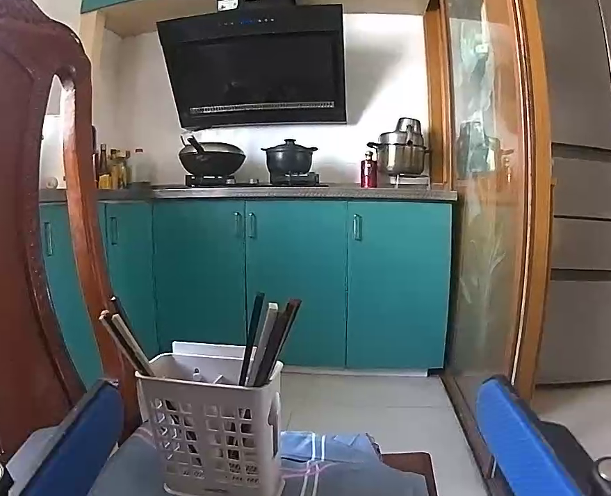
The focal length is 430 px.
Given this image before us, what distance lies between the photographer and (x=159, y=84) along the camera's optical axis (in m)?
2.185

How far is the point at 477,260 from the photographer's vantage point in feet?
4.486

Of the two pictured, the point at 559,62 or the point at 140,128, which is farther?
the point at 140,128

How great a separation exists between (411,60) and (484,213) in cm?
120.4

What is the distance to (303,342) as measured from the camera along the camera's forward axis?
1.772 m

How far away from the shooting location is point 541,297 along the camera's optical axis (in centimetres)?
109.7

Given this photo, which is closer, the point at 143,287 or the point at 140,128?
the point at 143,287

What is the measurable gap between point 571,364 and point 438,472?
2.751ft

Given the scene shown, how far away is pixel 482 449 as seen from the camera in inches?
42.74

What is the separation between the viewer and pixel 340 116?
2086mm

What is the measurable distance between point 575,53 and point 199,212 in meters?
1.715

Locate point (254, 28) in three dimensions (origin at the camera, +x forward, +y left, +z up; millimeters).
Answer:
(1804, 237, 1025)

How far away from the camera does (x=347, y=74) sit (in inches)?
84.32

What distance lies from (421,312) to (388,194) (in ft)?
1.652

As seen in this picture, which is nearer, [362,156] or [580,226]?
[580,226]

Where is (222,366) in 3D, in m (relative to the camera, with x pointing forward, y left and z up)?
(0.447, 0.091, -0.129)

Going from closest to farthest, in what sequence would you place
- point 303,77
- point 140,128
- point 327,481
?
point 327,481 → point 303,77 → point 140,128

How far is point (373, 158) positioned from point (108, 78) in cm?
152.3

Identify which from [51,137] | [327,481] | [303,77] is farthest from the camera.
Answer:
[303,77]

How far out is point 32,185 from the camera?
0.400 m

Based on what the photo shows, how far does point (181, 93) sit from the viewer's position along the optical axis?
204.9 centimetres

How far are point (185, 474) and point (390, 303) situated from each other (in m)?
1.394

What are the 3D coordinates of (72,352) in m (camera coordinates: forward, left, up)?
(1.195, 0.745, -0.330)
